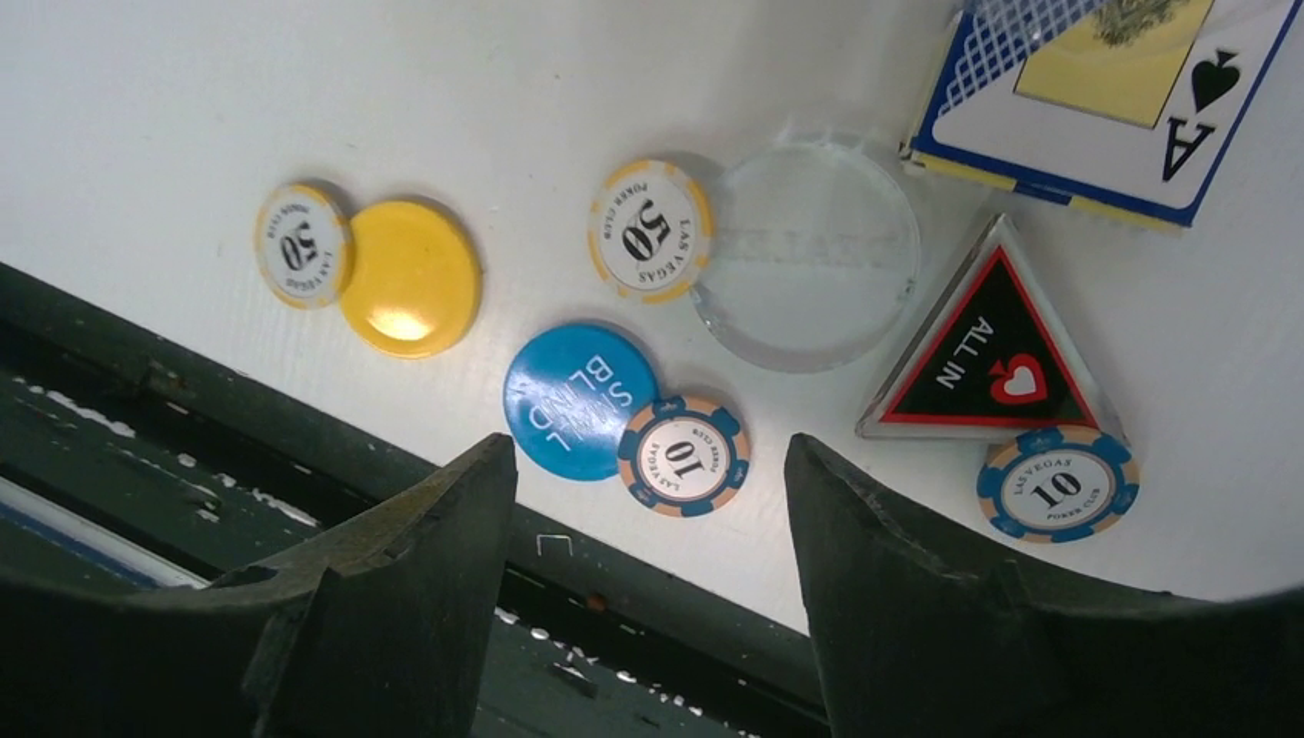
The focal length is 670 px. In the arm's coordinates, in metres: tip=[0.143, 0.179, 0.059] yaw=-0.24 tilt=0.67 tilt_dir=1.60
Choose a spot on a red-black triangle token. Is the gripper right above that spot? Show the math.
Red-black triangle token: pixel (989, 377)
Going straight down, the gripper lands at: (689, 379)
Offset right in the image ≈ 0.084 m
Offset up in the image ≈ 0.007 m
Image right, in the arm's axes = (cos(yaw), sin(yaw)) = (cos(-0.24), sin(-0.24)) = (0.971, -0.238)
Image up, in the arm's axes = (-sin(yaw), cos(yaw)) = (0.238, 0.971)
Move = offset right × image right + offset up × image up = 0.084 × (0.971, -0.238) + 0.007 × (0.238, 0.971) = (0.083, -0.013) m
Goal = tip + move = (0.143, 0.179) + (0.083, -0.013) = (0.226, 0.166) m
Length of the move = √(0.083² + (-0.013)²) = 0.084 m
Lined up (within 0.02 m)? 0.084 ≥ 0.02, so no
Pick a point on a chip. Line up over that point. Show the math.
Chip: pixel (1061, 477)
Going straight down, the gripper lands at: (689, 379)
Offset right in the image ≈ 0.103 m
Offset up in the image ≈ -0.019 m
Image right, in the arm's axes = (cos(yaw), sin(yaw)) = (cos(-0.24), sin(-0.24)) = (0.971, -0.238)
Image up, in the arm's axes = (-sin(yaw), cos(yaw)) = (0.238, 0.971)
Move = offset right × image right + offset up × image up = 0.103 × (0.971, -0.238) + (-0.019) × (0.238, 0.971) = (0.095, -0.043) m
Goal = tip + move = (0.143, 0.179) + (0.095, -0.043) = (0.238, 0.136) m
Length of the move = √(0.095² + (-0.043)²) = 0.104 m
Lined up to begin with (within 0.02 m)? 0.104 ≥ 0.02, so no
